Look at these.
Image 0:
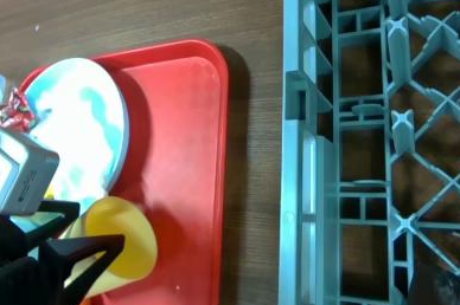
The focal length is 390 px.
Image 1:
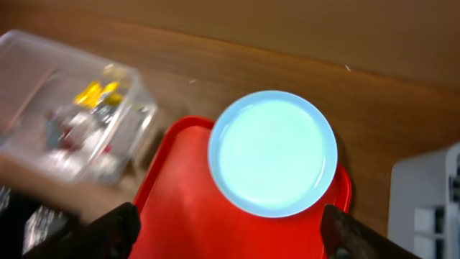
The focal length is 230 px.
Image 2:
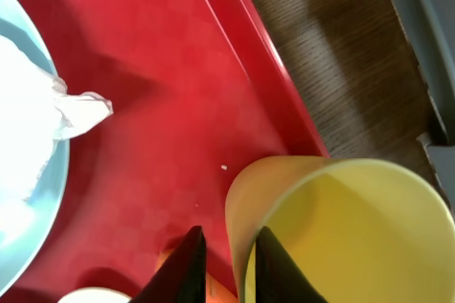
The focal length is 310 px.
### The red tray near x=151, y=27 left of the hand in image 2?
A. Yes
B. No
A. Yes

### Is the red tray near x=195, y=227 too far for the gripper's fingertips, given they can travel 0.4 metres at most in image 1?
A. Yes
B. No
B. No

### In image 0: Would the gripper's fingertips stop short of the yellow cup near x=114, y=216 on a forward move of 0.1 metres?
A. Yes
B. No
A. Yes

